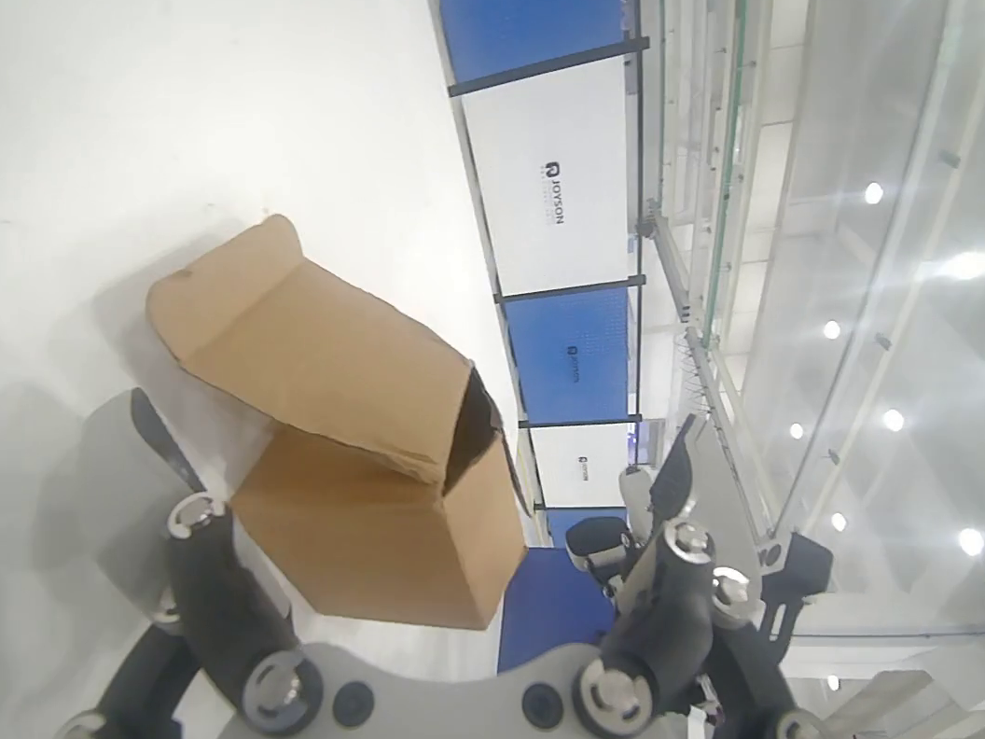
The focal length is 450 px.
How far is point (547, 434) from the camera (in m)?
4.170
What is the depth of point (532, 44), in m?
2.484
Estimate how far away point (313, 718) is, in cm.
5.7
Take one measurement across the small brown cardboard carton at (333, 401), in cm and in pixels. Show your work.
True size ~ 16.6 cm
Opposite edges: (241, 233), (457, 627)
Size in the image = sqrt((457 - 241)**2 + (627 - 233)**2) = 449 px
